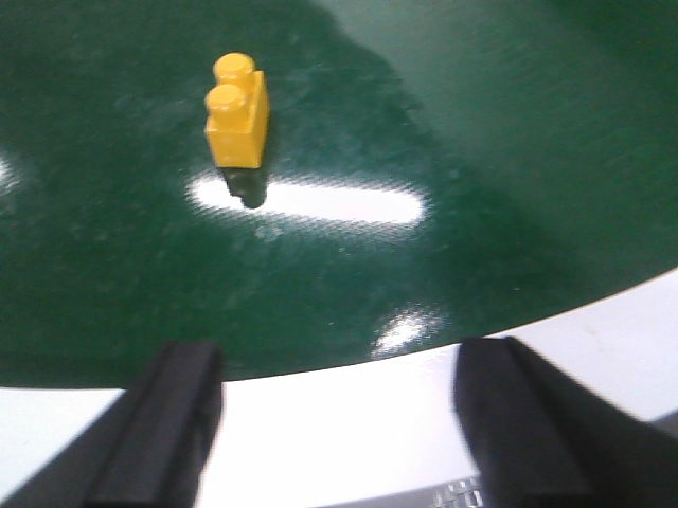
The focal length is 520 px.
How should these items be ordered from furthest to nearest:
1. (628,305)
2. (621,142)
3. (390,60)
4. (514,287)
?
(390,60), (621,142), (514,287), (628,305)

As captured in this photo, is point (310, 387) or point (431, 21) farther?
point (431, 21)

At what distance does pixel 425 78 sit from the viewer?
42.5 centimetres

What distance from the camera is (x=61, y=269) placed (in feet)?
1.080

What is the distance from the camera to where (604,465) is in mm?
67

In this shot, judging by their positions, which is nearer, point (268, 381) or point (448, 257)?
point (268, 381)

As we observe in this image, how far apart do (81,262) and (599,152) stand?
0.358 m

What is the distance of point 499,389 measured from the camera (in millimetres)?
88

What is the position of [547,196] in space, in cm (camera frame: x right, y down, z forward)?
(14.2, -2.8, 35.9)

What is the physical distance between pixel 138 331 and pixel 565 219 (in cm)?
27.6

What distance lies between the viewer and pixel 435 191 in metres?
0.363

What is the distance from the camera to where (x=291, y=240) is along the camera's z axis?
0.342 metres

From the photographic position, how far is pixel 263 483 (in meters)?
0.237

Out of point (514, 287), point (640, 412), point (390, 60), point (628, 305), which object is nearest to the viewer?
point (640, 412)

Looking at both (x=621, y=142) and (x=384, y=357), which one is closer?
(x=384, y=357)

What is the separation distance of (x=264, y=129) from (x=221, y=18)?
154mm

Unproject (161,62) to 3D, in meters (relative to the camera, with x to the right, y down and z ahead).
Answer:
(-0.146, -0.145, 0.439)

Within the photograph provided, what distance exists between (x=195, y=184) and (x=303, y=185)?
75 millimetres

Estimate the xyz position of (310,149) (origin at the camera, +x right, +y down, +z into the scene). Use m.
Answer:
(-0.019, -0.064, 0.385)

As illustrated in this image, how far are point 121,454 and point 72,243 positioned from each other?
29.9 centimetres

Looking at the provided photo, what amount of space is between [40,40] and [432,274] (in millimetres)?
391

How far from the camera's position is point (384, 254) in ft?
1.105

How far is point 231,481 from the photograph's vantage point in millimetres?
237
